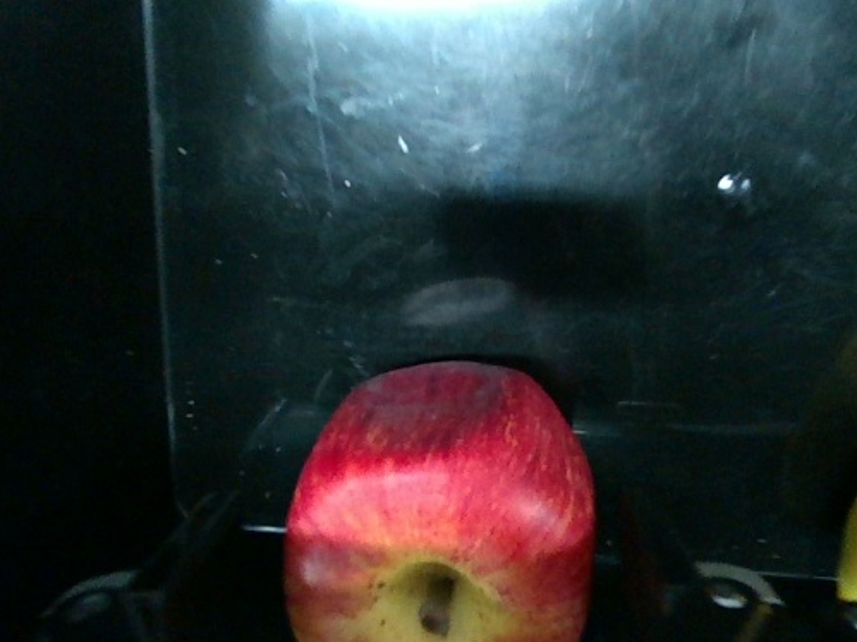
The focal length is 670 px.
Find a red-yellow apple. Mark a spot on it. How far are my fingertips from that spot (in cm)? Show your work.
Where the fingertips would meet: pixel (434, 507), depth ≈ 16.4 cm
Red-yellow apple: pixel (438, 545), depth ≈ 12.0 cm
Ahead = object depth − fingertip depth = 12.0 − 16.4 = -4.4 cm
Right of the fingertips ≈ 0.4 cm
Down from the fingertips ≈ -1.0 cm
Total distance = √(ahead² + right² + down²) = √((-4.4)² + 0.4² + (-1.0)²) = 4.5 cm
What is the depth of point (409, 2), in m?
0.160
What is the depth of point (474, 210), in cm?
17.1
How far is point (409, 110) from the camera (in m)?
0.166
